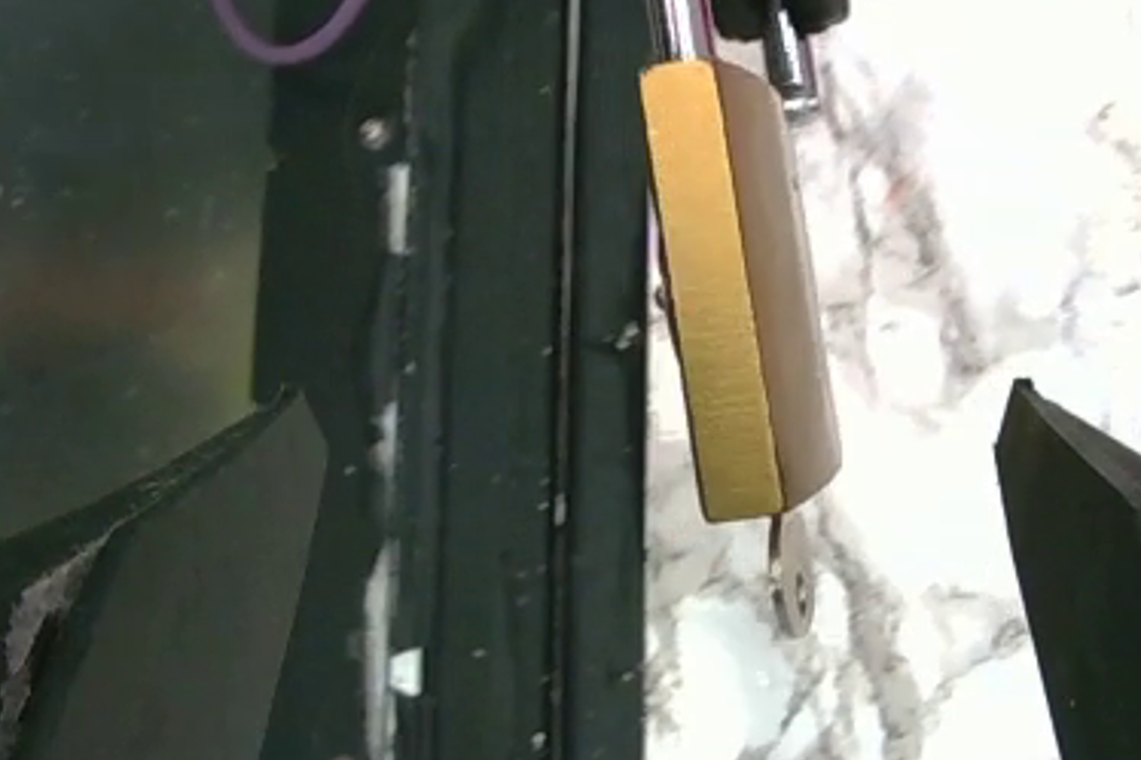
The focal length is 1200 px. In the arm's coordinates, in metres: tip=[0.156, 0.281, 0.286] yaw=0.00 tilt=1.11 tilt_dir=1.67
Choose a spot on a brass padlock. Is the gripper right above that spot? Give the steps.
Brass padlock: at (745, 322)
Going straight down, the gripper lands at: (844, 509)
Gap right in the picture ≈ 0.015 m (measured parallel to the ground, though from here the point appears left of the landing spot)
Gap up in the picture ≈ 0.010 m
Picture right, in the arm's axes = (cos(yaw), sin(yaw)) = (cos(0.00), sin(0.00)) = (1.000, 0.000)
Picture up, in the arm's axes = (-sin(yaw), cos(yaw)) = (0.000, 1.000)
Move = gap right × picture right + gap up × picture up = 0.015 × (1.000, 0.000) + 0.010 × (0.000, 1.000) = (0.015, 0.010) m
Goal = tip + move = (0.156, 0.281) + (0.015, 0.010) = (0.171, 0.291) m
Length of the move = √(0.015² + 0.010²) = 0.018 m
Lined up (within 0.02 m)? 0.018 < 0.02, so yes
